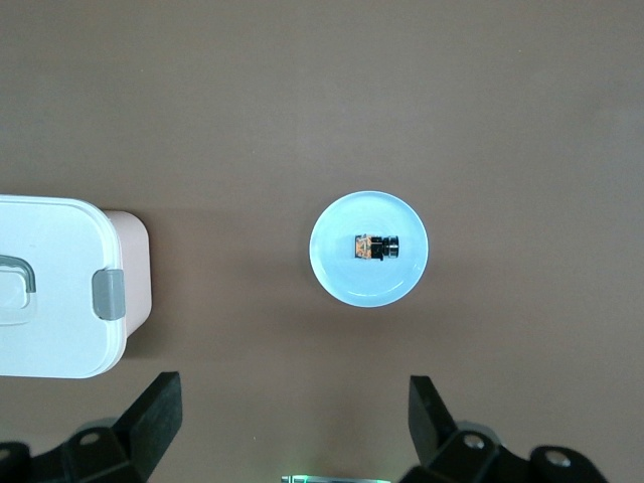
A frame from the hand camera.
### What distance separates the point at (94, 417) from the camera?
695 mm

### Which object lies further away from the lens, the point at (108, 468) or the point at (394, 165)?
the point at (394, 165)

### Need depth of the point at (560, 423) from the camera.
657 mm

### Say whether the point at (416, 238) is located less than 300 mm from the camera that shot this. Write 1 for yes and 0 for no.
0

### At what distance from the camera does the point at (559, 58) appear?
571 mm

